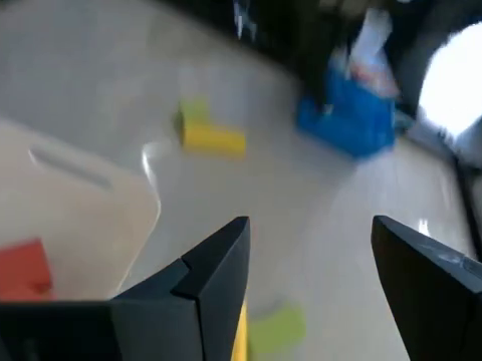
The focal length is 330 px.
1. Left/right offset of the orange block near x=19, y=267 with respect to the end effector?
Roughly 18.5 cm left for the orange block near x=19, y=267.
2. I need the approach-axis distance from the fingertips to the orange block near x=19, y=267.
Something like 8.0 cm.
